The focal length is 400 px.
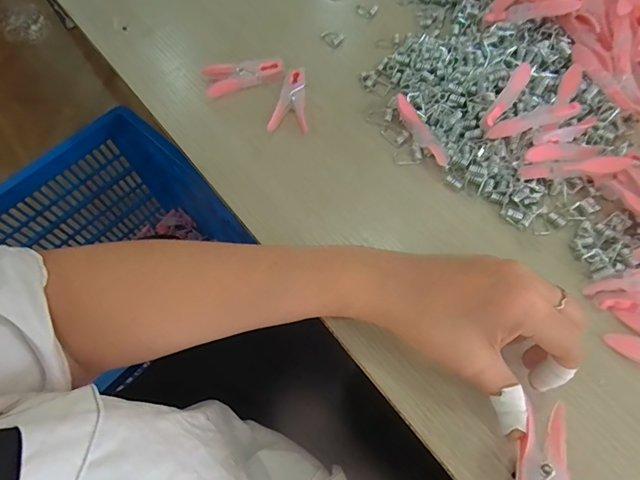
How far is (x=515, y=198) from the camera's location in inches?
12.40

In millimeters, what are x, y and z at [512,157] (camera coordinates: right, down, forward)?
(154, -66, 323)

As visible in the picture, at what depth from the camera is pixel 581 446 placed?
244 millimetres

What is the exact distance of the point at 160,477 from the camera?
0.180m

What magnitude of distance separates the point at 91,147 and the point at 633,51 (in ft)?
2.936

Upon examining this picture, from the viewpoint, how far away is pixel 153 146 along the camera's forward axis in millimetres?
926

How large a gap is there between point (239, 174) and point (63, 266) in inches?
5.95

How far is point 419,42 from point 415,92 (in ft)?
0.230

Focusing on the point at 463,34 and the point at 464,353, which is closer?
the point at 464,353

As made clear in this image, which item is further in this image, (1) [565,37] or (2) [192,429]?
(1) [565,37]

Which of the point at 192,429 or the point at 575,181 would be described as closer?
the point at 192,429

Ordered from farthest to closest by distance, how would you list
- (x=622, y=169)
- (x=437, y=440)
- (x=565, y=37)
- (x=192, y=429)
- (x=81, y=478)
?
(x=565, y=37) → (x=622, y=169) → (x=437, y=440) → (x=192, y=429) → (x=81, y=478)

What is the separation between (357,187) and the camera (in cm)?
33.3

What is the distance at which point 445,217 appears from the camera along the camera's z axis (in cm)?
31.9

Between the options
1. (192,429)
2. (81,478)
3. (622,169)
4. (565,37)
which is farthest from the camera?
(565,37)

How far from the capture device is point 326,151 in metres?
0.349

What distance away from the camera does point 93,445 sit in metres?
0.169

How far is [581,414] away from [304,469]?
0.201 m

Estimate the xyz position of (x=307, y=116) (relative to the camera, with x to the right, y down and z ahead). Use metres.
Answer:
(-0.012, -0.112, 0.364)

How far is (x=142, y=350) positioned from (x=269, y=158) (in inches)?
7.26

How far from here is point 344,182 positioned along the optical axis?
13.17 inches

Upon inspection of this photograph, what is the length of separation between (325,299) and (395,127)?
19.2cm

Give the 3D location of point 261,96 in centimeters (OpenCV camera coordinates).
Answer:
(-5.6, -13.6, 38.2)
